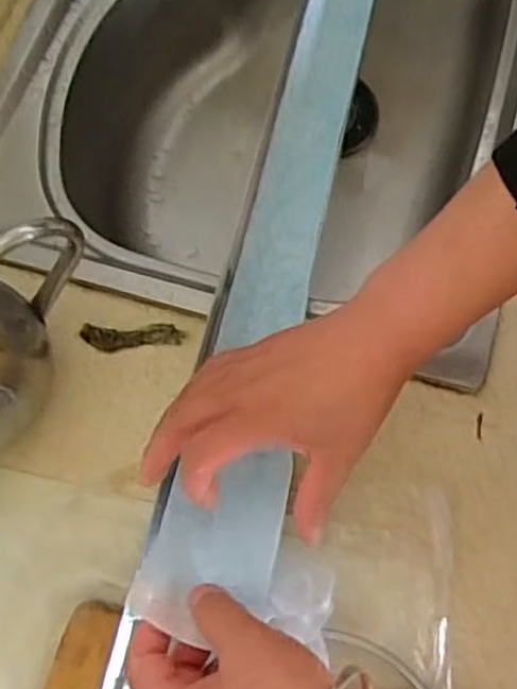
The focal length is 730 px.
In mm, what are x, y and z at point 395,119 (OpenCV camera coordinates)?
(150, -248, 762)

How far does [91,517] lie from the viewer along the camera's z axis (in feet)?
1.569

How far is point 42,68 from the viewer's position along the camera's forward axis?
0.603 m

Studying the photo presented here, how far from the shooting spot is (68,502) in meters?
0.482

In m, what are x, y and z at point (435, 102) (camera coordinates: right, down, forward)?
(0.197, -0.270, 0.764)

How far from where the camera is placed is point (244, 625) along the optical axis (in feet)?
1.126

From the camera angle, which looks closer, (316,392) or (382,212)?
(316,392)

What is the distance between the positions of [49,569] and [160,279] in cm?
19.5

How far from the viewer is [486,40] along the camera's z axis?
741mm

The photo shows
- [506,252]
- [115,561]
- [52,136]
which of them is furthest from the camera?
[52,136]

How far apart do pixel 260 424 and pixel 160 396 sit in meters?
0.157

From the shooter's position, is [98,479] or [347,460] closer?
[347,460]

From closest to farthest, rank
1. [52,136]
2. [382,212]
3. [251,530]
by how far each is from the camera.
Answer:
[251,530] → [52,136] → [382,212]

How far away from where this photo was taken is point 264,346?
0.392 meters

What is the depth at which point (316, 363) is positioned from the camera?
1.186 feet

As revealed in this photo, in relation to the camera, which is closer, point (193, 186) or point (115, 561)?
point (115, 561)

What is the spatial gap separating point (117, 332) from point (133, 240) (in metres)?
0.216

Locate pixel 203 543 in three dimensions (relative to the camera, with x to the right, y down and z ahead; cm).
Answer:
(-2.6, 10.0, 40.7)

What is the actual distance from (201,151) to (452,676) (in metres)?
0.533

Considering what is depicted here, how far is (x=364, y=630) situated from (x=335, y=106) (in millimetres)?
354

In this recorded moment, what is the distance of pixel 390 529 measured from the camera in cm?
46.5

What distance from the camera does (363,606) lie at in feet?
1.501

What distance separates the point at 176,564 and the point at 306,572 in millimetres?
79
